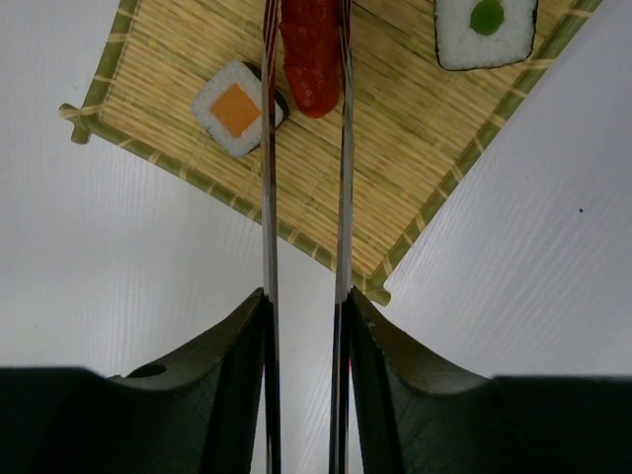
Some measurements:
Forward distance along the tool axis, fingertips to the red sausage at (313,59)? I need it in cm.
10.1 centimeters

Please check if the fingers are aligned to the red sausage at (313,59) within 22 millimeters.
no

